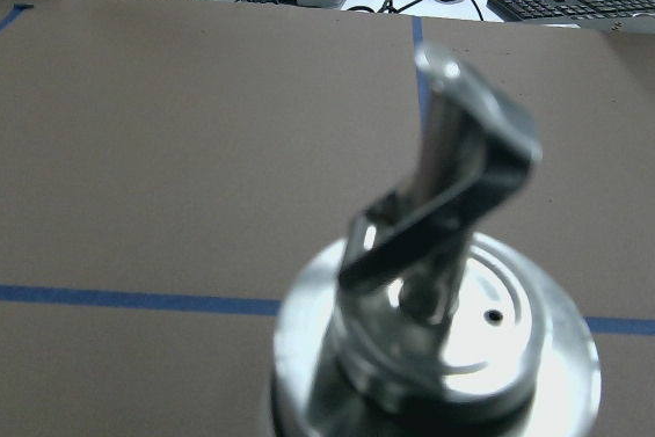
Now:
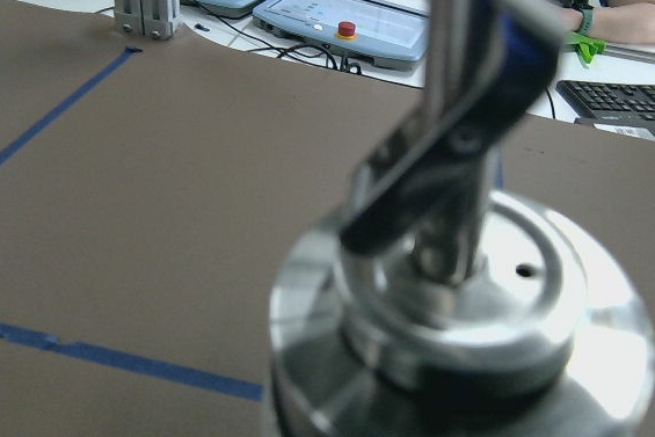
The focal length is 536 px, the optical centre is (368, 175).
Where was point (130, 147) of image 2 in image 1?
[23, 97]
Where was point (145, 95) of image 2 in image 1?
[38, 47]
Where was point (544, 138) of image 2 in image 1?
[469, 38]
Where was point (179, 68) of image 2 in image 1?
[75, 19]
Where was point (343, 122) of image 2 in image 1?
[256, 47]
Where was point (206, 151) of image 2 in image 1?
[108, 90]
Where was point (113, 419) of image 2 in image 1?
[11, 348]
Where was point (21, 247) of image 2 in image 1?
out of view
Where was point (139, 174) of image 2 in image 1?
[34, 120]
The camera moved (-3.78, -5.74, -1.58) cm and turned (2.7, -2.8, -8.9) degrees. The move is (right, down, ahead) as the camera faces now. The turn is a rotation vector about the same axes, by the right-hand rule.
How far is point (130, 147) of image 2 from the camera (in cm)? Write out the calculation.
In image 1: (23, 97)
Lens distortion: small
With the camera's turn undone = (23, 97) rotated by (-2.7, 2.8, 8.9) degrees = (75, 76)
Disparity in y = 76 − 147 = -71 px
Pixels from centre = 76 − 175 = -99 px
Depth = (focal length × move down − pixels from centre × move ahead) / disparity = (536 × (-5.74) − (-99) × (-1.58)) / (-71) = (-3076.64 − 156.42) / (-71) = -3233.06 / (-71) = 45.5 cm
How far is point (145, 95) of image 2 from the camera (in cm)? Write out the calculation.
In image 1: (38, 47)
Lens distortion: small
With the camera's turn undone = (38, 47) rotated by (-2.7, 2.8, 8.9) degrees = (97, 31)
Disparity in y = 31 − 95 = -64 px
Pixels from centre = 31 − 175 = -144 px
Depth = (focal length × move down − pixels from centre × move ahead) / disparity = (536 × (-5.74) − (-144) × (-1.58)) / (-64) = (-3076.64 − 227.52) / (-64) = -3304.16 / (-64) = 51.6 cm
